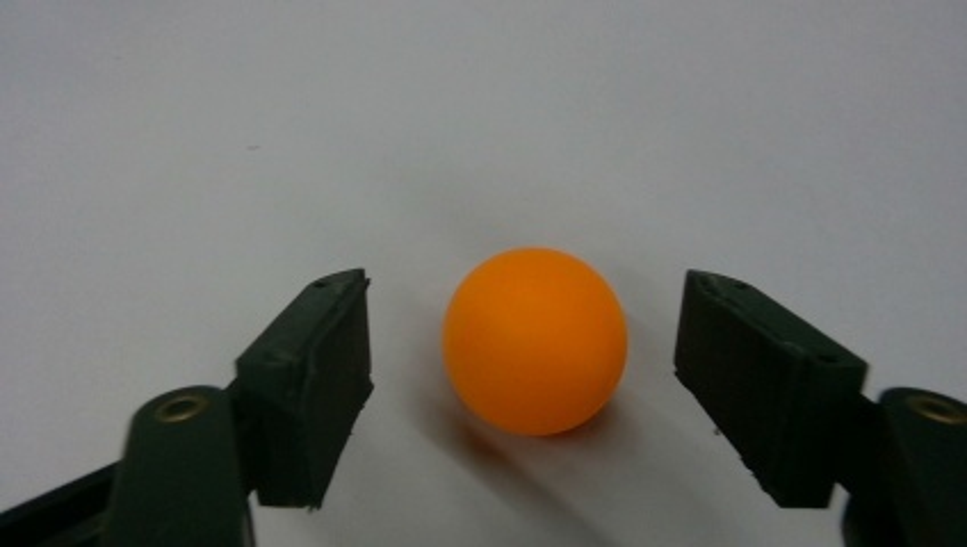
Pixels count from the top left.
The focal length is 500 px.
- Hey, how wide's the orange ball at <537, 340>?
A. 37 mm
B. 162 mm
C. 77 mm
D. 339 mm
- A. 37 mm
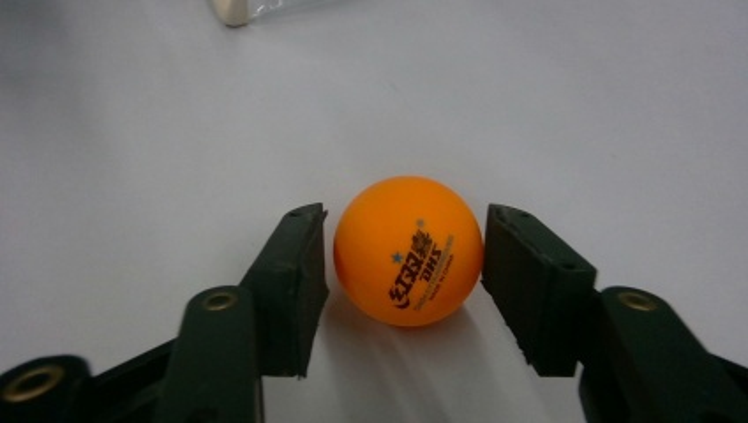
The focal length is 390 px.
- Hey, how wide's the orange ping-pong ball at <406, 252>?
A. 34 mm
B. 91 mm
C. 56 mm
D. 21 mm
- A. 34 mm
